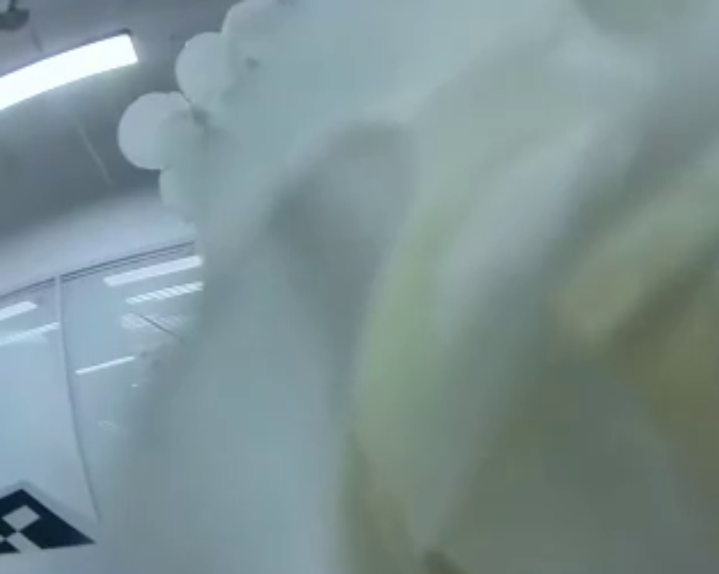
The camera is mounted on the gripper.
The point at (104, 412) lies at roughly 1.96 metres from the camera.
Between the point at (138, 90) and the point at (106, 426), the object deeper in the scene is the point at (138, 90).
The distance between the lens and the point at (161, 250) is 2.39 metres.
